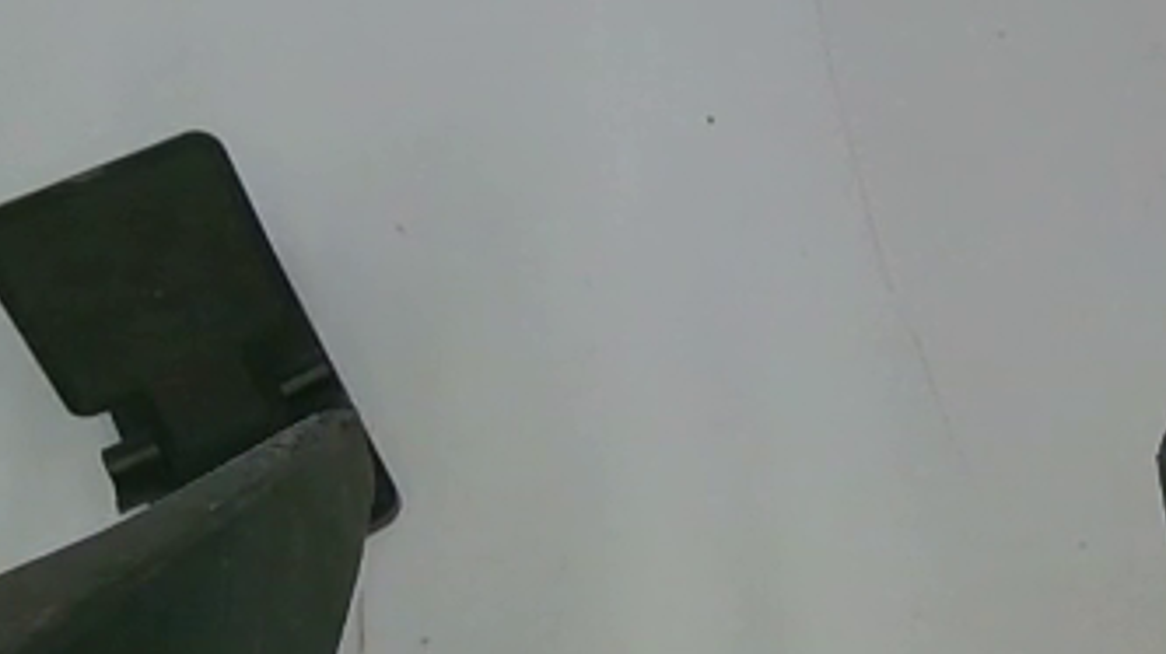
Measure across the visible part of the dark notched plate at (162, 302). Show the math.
Physical size ≈ 6.7 cm
Edges: (42, 370), (270, 256)
Size in pixels = sqrt((270 - 42)^2 + (370 - 256)^2) = 255 px
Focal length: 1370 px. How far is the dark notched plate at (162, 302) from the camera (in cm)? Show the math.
Depth = focal length * physical size / size in pixels = 1370 * 6.7 / 255 = 36.0 cm
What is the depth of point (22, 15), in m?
0.529
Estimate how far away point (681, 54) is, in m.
0.546
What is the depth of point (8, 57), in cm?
51.9
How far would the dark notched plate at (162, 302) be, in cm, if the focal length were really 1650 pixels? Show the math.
Depth = focal length * physical size / size in pixels = 1650 * 6.7 / 255 = 43.4 cm
